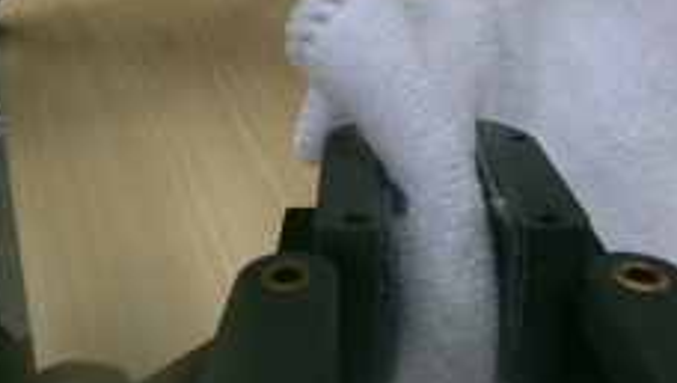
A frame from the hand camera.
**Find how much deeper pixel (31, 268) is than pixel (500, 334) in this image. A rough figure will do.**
About 134 millimetres.

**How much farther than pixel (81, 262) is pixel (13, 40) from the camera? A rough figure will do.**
Something like 76 millimetres.

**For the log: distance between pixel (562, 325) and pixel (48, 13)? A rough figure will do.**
approx 285 millimetres

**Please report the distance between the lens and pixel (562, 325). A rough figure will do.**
Looks like 77 millimetres.

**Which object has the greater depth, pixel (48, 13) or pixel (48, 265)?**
Pixel (48, 13) is further.

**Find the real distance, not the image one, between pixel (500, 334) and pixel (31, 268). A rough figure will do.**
Estimated: 180 millimetres.

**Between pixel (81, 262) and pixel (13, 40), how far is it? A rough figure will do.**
Estimated: 134 millimetres.

